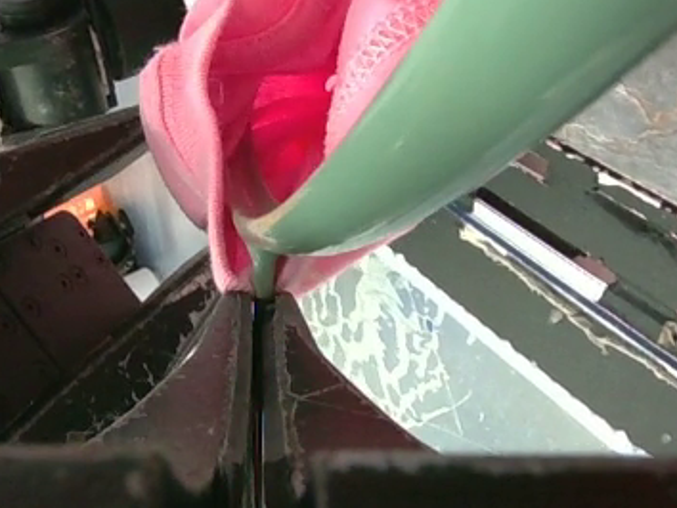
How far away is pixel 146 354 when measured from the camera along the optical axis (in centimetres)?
17.6

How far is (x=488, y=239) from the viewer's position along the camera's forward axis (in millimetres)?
346

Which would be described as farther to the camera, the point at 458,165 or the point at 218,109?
the point at 218,109

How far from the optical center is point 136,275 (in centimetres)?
84.3

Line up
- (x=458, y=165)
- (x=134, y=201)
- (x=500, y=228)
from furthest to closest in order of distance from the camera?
(x=134, y=201), (x=500, y=228), (x=458, y=165)

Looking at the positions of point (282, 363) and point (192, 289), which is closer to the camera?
point (282, 363)

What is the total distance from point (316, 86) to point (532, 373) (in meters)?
0.253

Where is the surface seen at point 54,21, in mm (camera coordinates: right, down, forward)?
(-159, -130, 399)

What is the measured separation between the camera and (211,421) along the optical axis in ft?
0.278

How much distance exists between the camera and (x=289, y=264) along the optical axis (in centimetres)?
13.4

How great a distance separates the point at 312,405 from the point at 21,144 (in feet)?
0.381

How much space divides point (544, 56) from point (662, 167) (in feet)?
0.729

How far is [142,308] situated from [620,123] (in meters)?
0.179

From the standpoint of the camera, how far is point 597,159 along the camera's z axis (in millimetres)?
282

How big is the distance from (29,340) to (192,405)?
0.362 feet

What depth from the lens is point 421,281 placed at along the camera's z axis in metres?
0.407

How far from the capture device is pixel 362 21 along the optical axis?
0.435 ft

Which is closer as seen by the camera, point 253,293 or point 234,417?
point 234,417

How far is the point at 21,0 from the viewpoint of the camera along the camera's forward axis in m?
0.390

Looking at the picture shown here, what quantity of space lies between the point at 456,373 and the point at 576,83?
0.368 m

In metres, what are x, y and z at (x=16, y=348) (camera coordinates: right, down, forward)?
(-0.079, 0.023, 0.177)

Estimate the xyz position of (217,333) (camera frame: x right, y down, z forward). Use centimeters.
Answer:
(-2.0, 1.3, 11.9)

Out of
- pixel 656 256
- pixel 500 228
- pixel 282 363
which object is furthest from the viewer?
pixel 500 228
